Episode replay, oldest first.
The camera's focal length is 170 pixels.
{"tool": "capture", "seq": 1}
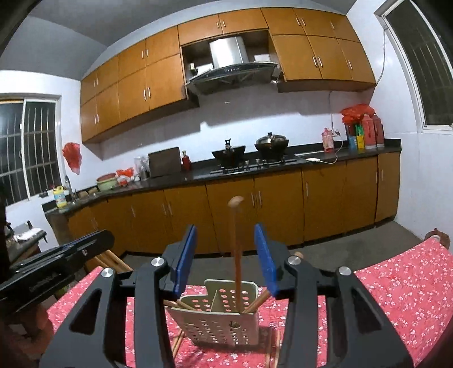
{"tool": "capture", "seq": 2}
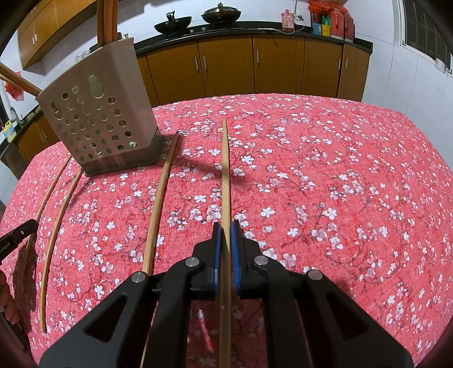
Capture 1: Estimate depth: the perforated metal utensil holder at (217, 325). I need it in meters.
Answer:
Around 0.19 m.
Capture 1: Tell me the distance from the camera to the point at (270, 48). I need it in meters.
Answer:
Depth: 1.39 m.
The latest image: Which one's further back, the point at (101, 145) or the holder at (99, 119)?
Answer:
The point at (101, 145).
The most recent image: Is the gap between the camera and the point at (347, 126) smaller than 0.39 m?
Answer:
yes
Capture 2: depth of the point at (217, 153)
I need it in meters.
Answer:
0.19 m from the camera.
